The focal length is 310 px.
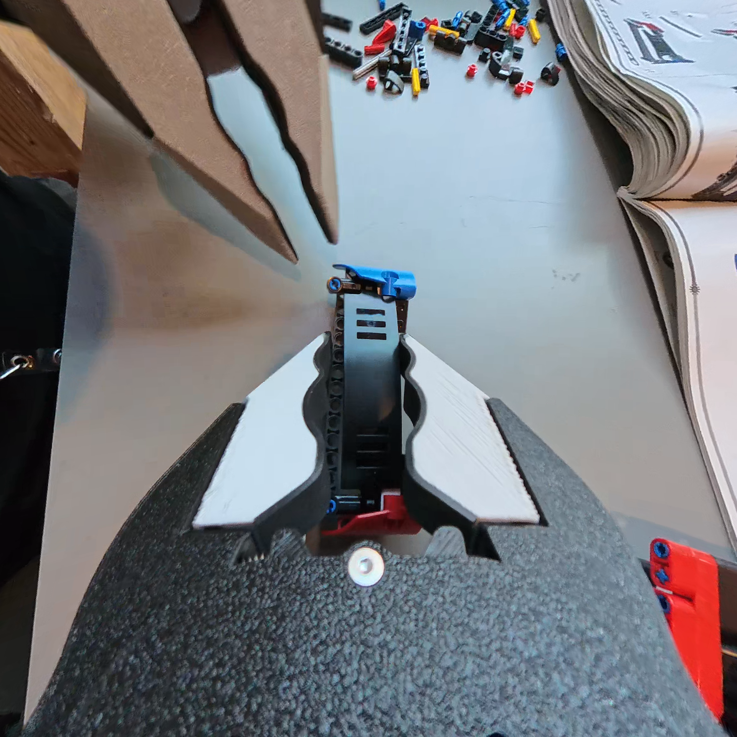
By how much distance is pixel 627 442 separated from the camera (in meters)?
0.16

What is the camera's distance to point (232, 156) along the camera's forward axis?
11.4cm

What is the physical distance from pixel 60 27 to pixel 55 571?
186 mm

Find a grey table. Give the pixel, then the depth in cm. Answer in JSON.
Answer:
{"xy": [478, 199], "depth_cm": 20.1}

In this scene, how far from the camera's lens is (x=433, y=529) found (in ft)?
0.24

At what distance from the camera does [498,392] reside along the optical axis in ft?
0.54

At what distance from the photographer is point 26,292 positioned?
15.7 cm

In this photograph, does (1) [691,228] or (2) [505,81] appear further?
(2) [505,81]

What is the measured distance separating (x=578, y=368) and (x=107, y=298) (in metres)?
0.25

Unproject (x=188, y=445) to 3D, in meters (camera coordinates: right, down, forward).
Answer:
(-0.083, 0.036, 0.143)

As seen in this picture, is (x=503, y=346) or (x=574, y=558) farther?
(x=503, y=346)

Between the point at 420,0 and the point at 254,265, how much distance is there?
0.914 ft

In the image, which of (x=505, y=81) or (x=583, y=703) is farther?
(x=505, y=81)

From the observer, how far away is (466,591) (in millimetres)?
49

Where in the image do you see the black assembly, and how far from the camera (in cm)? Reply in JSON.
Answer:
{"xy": [369, 395], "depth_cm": 12.9}

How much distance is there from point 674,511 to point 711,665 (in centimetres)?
7.9

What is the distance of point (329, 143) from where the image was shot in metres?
0.13

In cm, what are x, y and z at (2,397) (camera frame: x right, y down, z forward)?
(-17.6, 1.4, 14.9)

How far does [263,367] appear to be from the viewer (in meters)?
0.16
